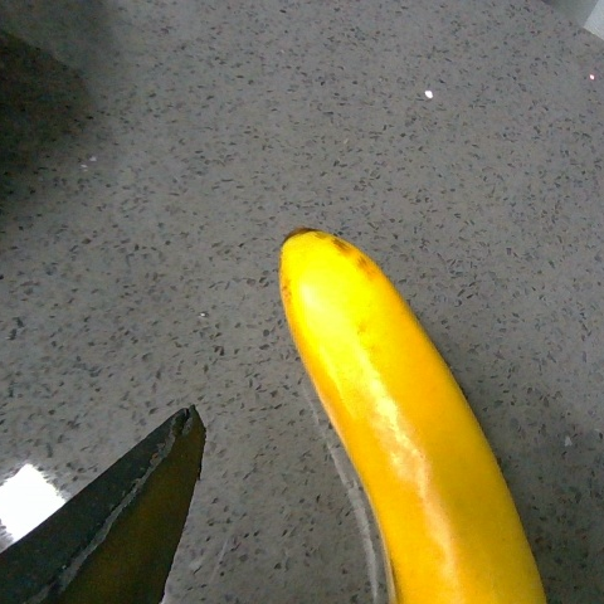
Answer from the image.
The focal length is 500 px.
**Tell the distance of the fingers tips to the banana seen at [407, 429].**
About 2.5 centimetres.

